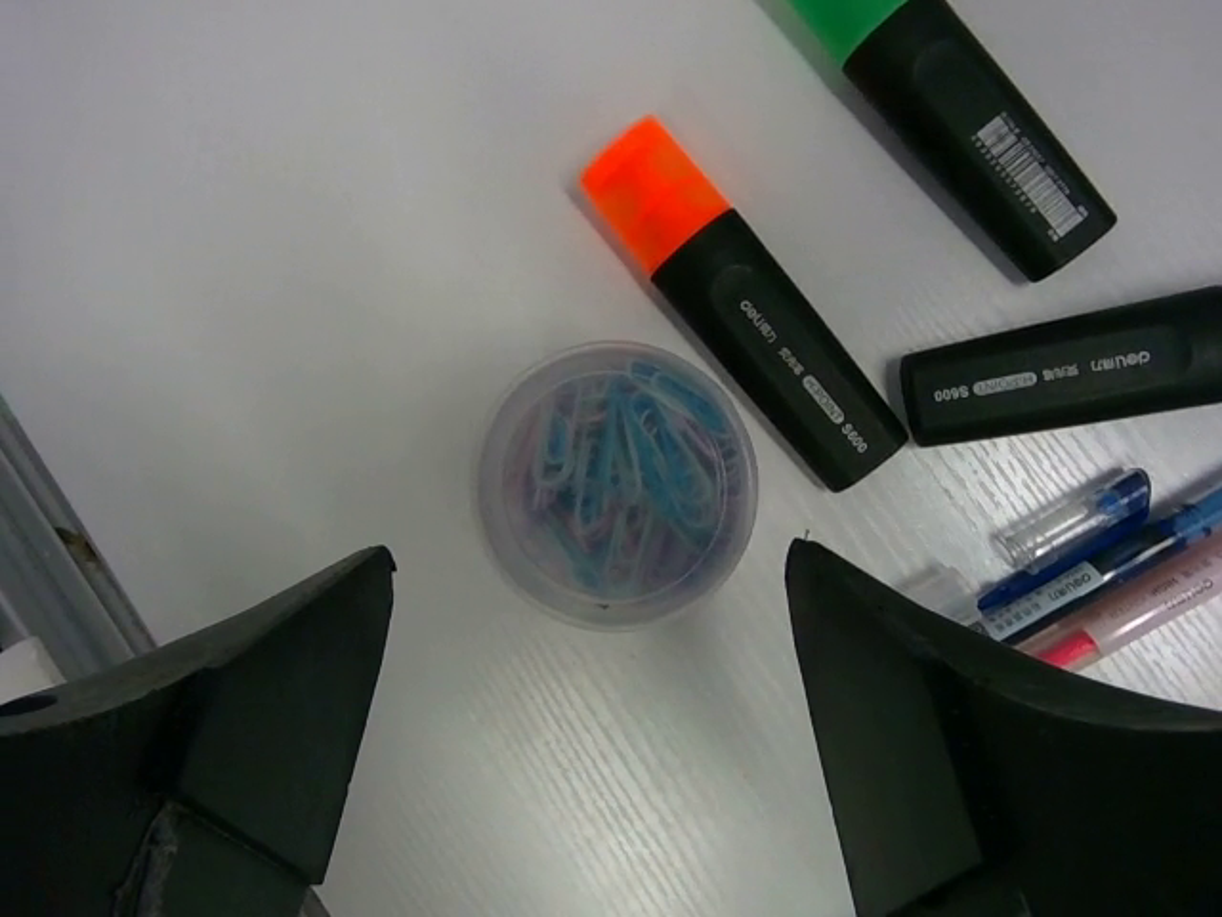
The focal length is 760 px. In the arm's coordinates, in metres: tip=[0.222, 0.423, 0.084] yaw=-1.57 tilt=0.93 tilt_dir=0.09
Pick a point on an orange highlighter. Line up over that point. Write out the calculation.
Orange highlighter: at (697, 249)
Spot straight below the gripper: (601, 555)
Error right in the picture: about 0.022 m
Error up in the picture: about 0.073 m
Picture right, in the arm's axes = (cos(yaw), sin(yaw)) = (cos(-1.57), sin(-1.57)) = (0.001, -1.000)
Picture up, in the arm's axes = (-sin(yaw), cos(yaw)) = (1.000, 0.001)
Move = error right * picture right + error up * picture up = 0.022 * (0.001, -1.000) + 0.073 * (1.000, 0.001) = (0.073, -0.022) m
New position = tip + move = (0.222, 0.423) + (0.073, -0.022) = (0.295, 0.401) m
Distance to move = sqrt(0.073^2 + (-0.022)^2) = 0.076 m
Already lined up (within 0.02 m)? 0.076 >= 0.02, so no
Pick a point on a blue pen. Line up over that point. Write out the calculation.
Blue pen: at (1089, 524)
Spot straight below the gripper: (601, 555)
Error right in the picture: about 0.118 m
Error up in the picture: about 0.004 m
Picture right, in the arm's axes = (cos(yaw), sin(yaw)) = (cos(-1.57), sin(-1.57)) = (0.001, -1.000)
Picture up, in the arm's axes = (-sin(yaw), cos(yaw)) = (1.000, 0.001)
Move = error right * picture right + error up * picture up = 0.118 * (0.001, -1.000) + 0.004 * (1.000, 0.001) = (0.004, -0.118) m
New position = tip + move = (0.222, 0.423) + (0.004, -0.118) = (0.226, 0.305) m
Distance to move = sqrt(0.004^2 + (-0.118)^2) = 0.118 m
Already lined up (within 0.02 m)? 0.118 >= 0.02, so no
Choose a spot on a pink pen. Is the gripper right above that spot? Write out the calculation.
Pink pen: at (1180, 583)
Spot straight below the gripper: (601, 555)
Error right in the picture: about 0.140 m
Error up in the picture: about -0.011 m
Picture right, in the arm's axes = (cos(yaw), sin(yaw)) = (cos(-1.57), sin(-1.57)) = (0.001, -1.000)
Picture up, in the arm's axes = (-sin(yaw), cos(yaw)) = (1.000, 0.001)
Move = error right * picture right + error up * picture up = 0.140 * (0.001, -1.000) + (-0.011) * (1.000, 0.001) = (-0.011, -0.140) m
New position = tip + move = (0.222, 0.423) + (-0.011, -0.140) = (0.211, 0.283) m
Distance to move = sqrt((-0.011)^2 + (-0.140)^2) = 0.140 m
Lined up (within 0.02 m)? 0.140 >= 0.02, so no
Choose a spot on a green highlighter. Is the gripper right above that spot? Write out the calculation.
Green highlighter: at (905, 52)
Spot straight below the gripper: (601, 555)
Error right in the picture: about 0.073 m
Error up in the picture: about 0.118 m
Picture right, in the arm's axes = (cos(yaw), sin(yaw)) = (cos(-1.57), sin(-1.57)) = (0.001, -1.000)
Picture up, in the arm's axes = (-sin(yaw), cos(yaw)) = (1.000, 0.001)
Move = error right * picture right + error up * picture up = 0.073 * (0.001, -1.000) + 0.118 * (1.000, 0.001) = (0.118, -0.073) m
New position = tip + move = (0.222, 0.423) + (0.118, -0.073) = (0.340, 0.350) m
Distance to move = sqrt(0.118^2 + (-0.073)^2) = 0.139 m
Lined up (within 0.02 m)? 0.139 >= 0.02, so no
